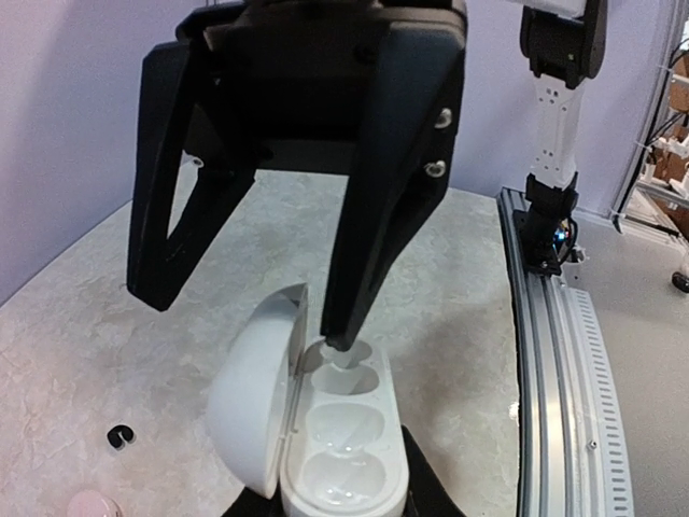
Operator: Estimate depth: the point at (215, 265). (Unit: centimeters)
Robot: It's roughly 50.2 cm from the lens.
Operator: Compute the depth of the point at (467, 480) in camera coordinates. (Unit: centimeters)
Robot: Close to 27.7 cm.
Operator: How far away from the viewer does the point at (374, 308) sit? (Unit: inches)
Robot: Roughly 18.0 in from the viewpoint.
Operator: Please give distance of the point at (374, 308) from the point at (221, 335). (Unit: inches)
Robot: Looks like 7.5 in.
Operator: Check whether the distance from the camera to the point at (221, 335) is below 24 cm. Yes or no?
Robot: No
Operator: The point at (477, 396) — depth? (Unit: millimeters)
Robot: 353 mm or so.
